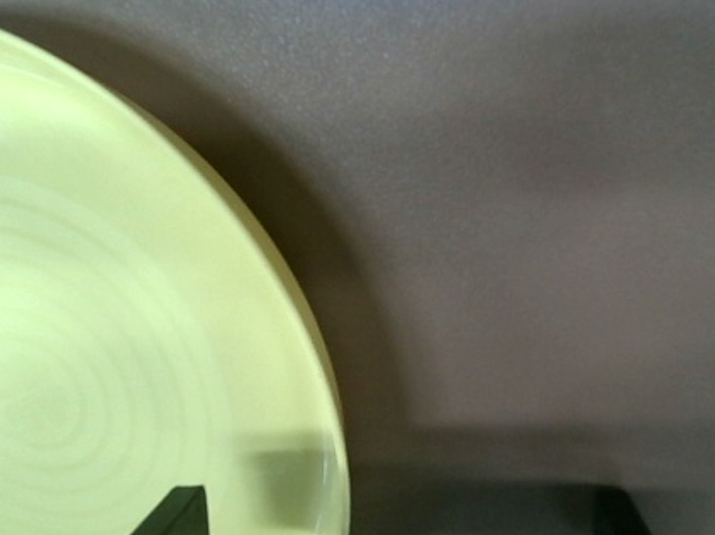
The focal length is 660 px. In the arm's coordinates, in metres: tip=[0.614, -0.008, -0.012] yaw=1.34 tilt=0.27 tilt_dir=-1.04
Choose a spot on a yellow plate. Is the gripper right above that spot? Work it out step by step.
Yellow plate: at (114, 346)
Where the gripper would land: (408, 506)
Gap right in the image ≈ -0.060 m
Gap up in the image ≈ 0.047 m
Image right, in the arm's axes = (cos(yaw), sin(yaw)) = (cos(1.34), sin(1.34)) = (0.229, 0.973)
Image up, in the arm's axes = (-sin(yaw), cos(yaw)) = (-0.973, 0.229)
Move = gap right × image right + gap up × image up = -0.060 × (0.229, 0.973) + 0.047 × (-0.973, 0.229) = (-0.059, -0.048) m
Goal = tip + move = (0.614, -0.008) + (-0.059, -0.048) = (0.555, -0.056) m
Distance to move = √((-0.059)² + (-0.048)²) = 0.076 m
Lined up (within 0.02 m)? 0.076 ≥ 0.02, so no
